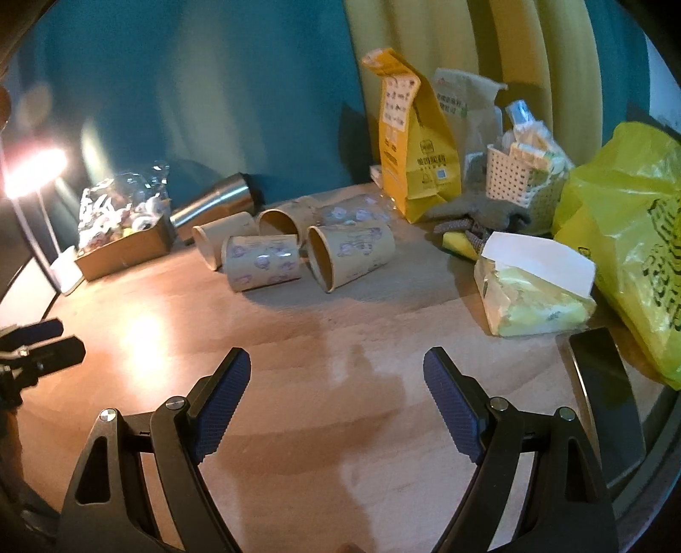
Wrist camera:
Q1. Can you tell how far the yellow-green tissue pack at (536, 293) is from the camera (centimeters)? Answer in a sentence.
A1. From where the picture was taken, the yellow-green tissue pack at (536, 293) is about 18.8cm away.

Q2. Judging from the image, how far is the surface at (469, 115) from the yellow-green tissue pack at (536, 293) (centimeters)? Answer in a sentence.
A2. From the surface at (469, 115) to the yellow-green tissue pack at (536, 293) it is 30.5cm.

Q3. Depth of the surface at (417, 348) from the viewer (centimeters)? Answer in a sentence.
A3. From where the picture was taken, the surface at (417, 348) is about 23.0cm away.

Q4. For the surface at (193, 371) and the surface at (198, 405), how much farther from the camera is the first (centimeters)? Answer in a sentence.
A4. The range offset of the surface at (193, 371) beyond the surface at (198, 405) is 16.4cm.

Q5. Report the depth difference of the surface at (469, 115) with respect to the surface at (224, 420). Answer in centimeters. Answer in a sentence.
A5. Seen from the camera, the surface at (469, 115) lies further off than the surface at (224, 420) by about 23.6cm.

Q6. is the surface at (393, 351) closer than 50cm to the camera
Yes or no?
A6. yes

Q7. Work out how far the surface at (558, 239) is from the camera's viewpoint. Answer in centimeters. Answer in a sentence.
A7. The image puts the surface at (558, 239) at a depth of 21.2cm.

